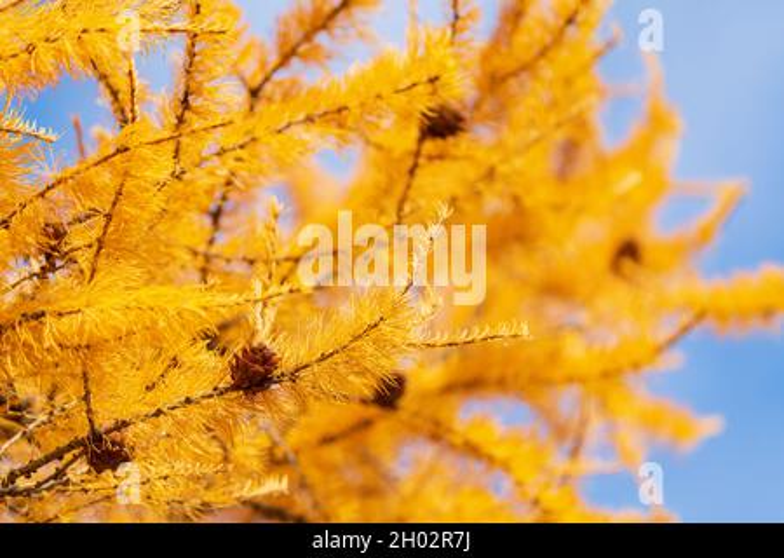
Q: Quick sanity check: the small cone on branch @ (253,368) more than 1000 mm out from the camera? (Y/N)
A: N
Q: Quick sanity check: pixel (140,171) more than 480 mm out from the camera? (Y/N)
A: Y
Q: Quick sanity check: pixel (115,178) more than 1000 mm out from the camera? (Y/N)
A: N
Q: Quick sanity check: pixel (398,333) more than 500 mm out from the camera? (Y/N)
A: Y
Q: Quick sanity check: pixel (154,6) more than 1000 mm out from the camera? (Y/N)
A: N
